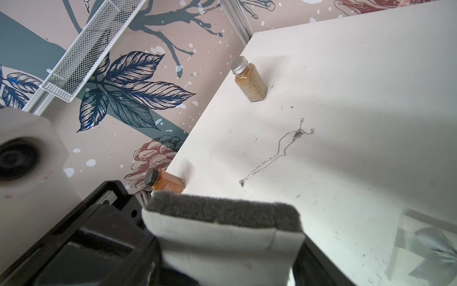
| fingertip-to-spice jar at x=250, y=81 lateral offset | 54 mm to the right |
| Wrist camera up/down from the tool axis toward the spice jar at x=250, y=81 | Up |
| the spice jar at x=250, y=81 approach depth from the gripper tips | 360 mm |
